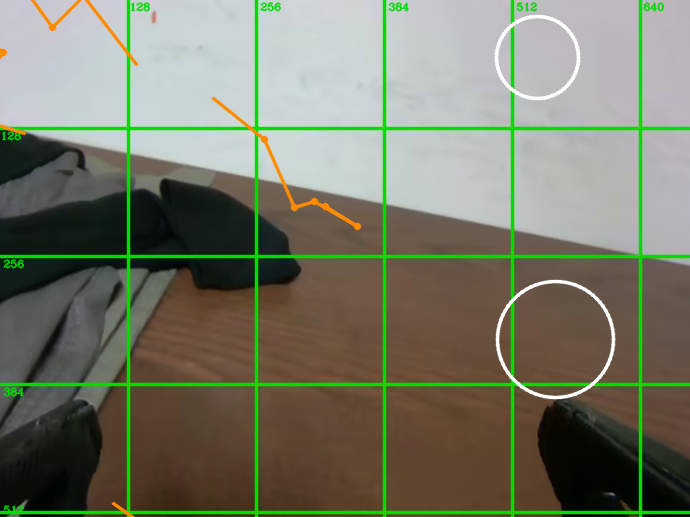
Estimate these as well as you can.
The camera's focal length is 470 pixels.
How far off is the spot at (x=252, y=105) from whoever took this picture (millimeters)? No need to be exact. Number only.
562
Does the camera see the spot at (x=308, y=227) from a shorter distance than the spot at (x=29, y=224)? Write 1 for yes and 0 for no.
0
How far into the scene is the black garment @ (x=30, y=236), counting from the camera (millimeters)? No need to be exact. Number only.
314
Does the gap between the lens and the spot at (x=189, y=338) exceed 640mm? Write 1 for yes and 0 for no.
0
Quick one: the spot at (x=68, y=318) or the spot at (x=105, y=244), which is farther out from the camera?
spot at (x=105, y=244)
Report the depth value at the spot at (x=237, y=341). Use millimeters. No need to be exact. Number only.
348
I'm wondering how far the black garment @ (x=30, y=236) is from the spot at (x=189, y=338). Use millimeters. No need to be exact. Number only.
130
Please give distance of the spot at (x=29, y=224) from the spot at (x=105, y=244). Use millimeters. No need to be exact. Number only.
52
